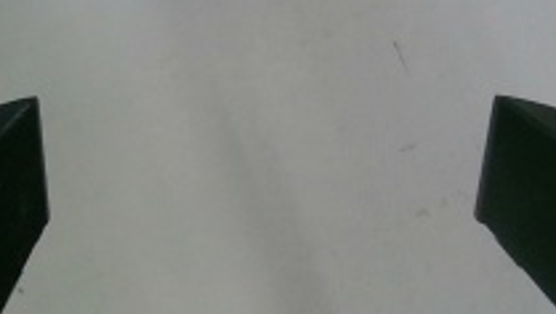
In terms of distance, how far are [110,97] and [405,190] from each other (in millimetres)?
130

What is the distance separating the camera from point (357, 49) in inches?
9.86

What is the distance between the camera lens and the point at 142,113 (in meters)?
0.24

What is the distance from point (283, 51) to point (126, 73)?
68 millimetres

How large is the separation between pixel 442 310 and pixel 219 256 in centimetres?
9.1

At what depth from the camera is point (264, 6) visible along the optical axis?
0.817 ft

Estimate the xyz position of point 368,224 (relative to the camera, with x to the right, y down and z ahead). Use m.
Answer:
(0.036, 0.027, 0.245)

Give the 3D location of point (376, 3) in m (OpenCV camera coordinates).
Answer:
(0.042, -0.067, 0.253)

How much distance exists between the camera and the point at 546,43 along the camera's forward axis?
0.843 ft

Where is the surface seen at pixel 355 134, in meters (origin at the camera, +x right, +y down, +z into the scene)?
(0.031, -0.010, 0.247)

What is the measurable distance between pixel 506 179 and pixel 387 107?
0.501 ft

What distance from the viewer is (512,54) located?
0.26 metres

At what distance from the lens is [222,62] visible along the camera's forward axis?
0.806 ft

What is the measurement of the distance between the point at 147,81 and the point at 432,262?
0.455 ft

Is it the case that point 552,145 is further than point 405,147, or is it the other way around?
point 405,147

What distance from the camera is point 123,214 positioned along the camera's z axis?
23.8cm

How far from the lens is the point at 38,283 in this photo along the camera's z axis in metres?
0.23

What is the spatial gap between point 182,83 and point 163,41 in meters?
0.02

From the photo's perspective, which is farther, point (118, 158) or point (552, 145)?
point (118, 158)

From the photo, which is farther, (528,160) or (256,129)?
(256,129)

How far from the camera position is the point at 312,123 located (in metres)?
0.25
